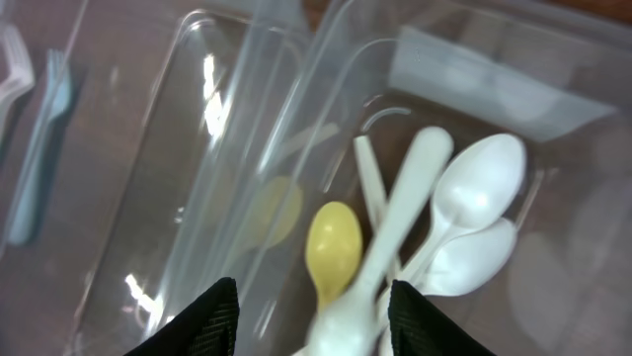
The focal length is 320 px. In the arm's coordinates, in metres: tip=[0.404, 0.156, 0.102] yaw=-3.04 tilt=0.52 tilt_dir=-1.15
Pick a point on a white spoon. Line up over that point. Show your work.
White spoon: pixel (343, 334)
Spot straight below the gripper: (342, 246)
Offset right in the picture: about 0.001 m
Offset up in the picture: about -0.050 m
Picture right, in the arm's axes = (cos(yaw), sin(yaw)) = (cos(-3.04), sin(-3.04)) = (-0.995, -0.101)
Picture up, in the arm's axes = (-sin(yaw), cos(yaw)) = (0.101, -0.995)
Move = offset right * picture right + offset up * picture up = 0.001 * (-0.995, -0.101) + (-0.050) * (0.101, -0.995) = (-0.006, 0.050) m
Goal = tip + move = (0.404, 0.156) + (-0.006, 0.050) = (0.398, 0.206) m
Distance to move = sqrt((-0.006)^2 + 0.050^2) = 0.050 m
Already lined up (within 0.02 m)? 0.050 >= 0.02, so no
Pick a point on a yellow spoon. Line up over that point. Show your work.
Yellow spoon: pixel (334, 237)
Spot straight below the gripper: (342, 246)
Offset right in the picture: about -0.004 m
Offset up in the picture: about 0.005 m
Picture right, in the arm's axes = (cos(yaw), sin(yaw)) = (cos(-3.04), sin(-3.04)) = (-0.995, -0.101)
Picture up, in the arm's axes = (-sin(yaw), cos(yaw)) = (0.101, -0.995)
Move = offset right * picture right + offset up * picture up = -0.004 * (-0.995, -0.101) + 0.005 * (0.101, -0.995) = (0.004, -0.005) m
Goal = tip + move = (0.404, 0.156) + (0.004, -0.005) = (0.408, 0.151) m
Distance to move = sqrt(0.004^2 + (-0.005)^2) = 0.006 m
Already lined up (within 0.02 m)? 0.006 < 0.02, so yes
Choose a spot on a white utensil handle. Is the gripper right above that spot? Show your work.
White utensil handle: pixel (429, 153)
Spot straight below the gripper: (342, 246)
Offset right in the picture: about 0.051 m
Offset up in the picture: about 0.055 m
Picture right, in the arm's axes = (cos(yaw), sin(yaw)) = (cos(-3.04), sin(-3.04)) = (-0.995, -0.101)
Picture up, in the arm's axes = (-sin(yaw), cos(yaw)) = (0.101, -0.995)
Move = offset right * picture right + offset up * picture up = 0.051 * (-0.995, -0.101) + 0.055 * (0.101, -0.995) = (-0.045, -0.060) m
Goal = tip + move = (0.404, 0.156) + (-0.045, -0.060) = (0.359, 0.096) m
Distance to move = sqrt((-0.045)^2 + (-0.060)^2) = 0.075 m
Lined up (within 0.02 m)? 0.075 >= 0.02, so no
